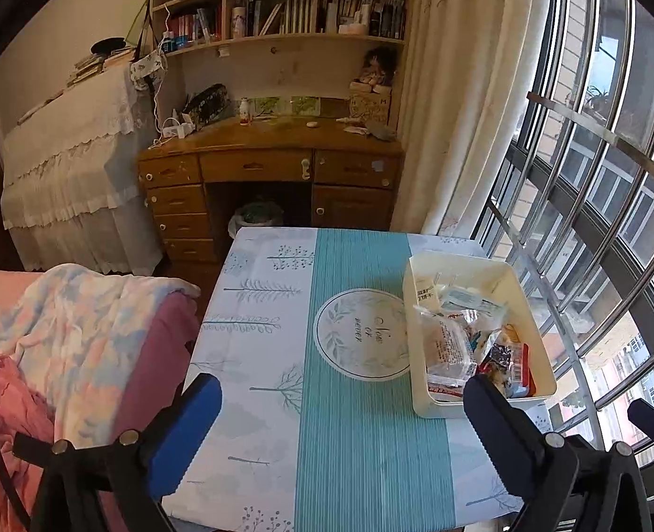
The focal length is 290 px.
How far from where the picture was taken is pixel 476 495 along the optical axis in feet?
0.941

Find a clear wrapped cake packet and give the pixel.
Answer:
(450, 347)

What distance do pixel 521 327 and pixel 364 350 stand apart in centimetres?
31.6

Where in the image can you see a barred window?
(600, 211)

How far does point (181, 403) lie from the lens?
0.277 ft

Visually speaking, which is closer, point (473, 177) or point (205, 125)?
point (473, 177)

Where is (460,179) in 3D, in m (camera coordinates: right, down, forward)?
(0.311, -0.211, 0.614)

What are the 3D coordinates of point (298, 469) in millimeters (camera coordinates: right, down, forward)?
(-44, 282, 333)

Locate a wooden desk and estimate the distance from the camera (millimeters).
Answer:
(271, 163), 1120 millimeters

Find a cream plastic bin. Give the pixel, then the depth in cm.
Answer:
(523, 320), 46.0 cm

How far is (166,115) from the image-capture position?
1.214 meters

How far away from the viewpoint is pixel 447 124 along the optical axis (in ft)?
1.868

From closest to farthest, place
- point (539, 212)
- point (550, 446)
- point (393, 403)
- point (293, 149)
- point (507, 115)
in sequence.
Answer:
point (550, 446), point (393, 403), point (507, 115), point (539, 212), point (293, 149)

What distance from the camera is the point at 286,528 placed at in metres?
0.264

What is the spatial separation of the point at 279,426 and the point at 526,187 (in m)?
0.824

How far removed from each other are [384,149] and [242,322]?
87.3cm

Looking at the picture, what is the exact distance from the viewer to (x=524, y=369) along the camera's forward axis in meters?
0.369

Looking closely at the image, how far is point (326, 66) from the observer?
1261 mm

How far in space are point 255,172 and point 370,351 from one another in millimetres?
934

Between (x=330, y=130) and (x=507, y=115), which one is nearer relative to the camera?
(x=507, y=115)

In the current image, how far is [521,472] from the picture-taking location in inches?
2.17
